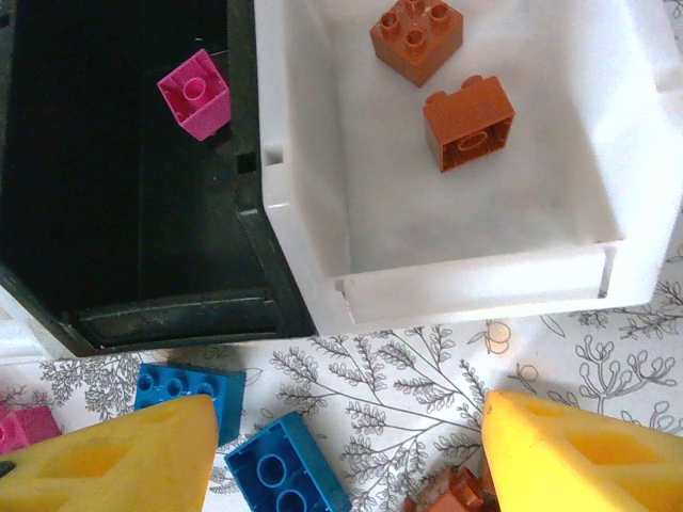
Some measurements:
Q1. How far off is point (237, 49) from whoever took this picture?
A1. 5.7 in.

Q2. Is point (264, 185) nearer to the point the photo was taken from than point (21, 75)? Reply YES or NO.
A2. YES.

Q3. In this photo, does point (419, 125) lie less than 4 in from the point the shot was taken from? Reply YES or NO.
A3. NO.

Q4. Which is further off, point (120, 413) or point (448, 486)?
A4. Point (120, 413).

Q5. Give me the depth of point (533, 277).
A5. 5.6 in.

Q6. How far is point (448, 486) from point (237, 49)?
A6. 6.9 in.

